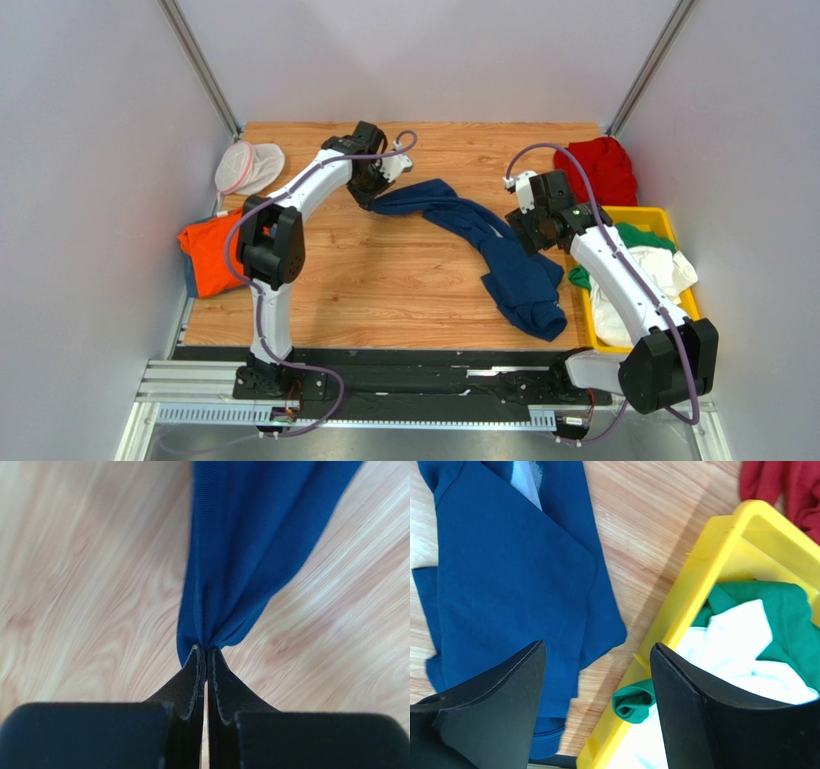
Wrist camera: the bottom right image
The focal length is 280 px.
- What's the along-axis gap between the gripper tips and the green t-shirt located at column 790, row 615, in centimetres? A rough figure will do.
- The green t-shirt located at column 790, row 615: 11 cm.
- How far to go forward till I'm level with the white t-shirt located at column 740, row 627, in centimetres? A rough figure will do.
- 9 cm forward.
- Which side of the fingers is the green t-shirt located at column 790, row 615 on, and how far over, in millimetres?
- Something like 216 mm to the right.
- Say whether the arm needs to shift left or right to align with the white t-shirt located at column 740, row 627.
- Right for the white t-shirt located at column 740, row 627.
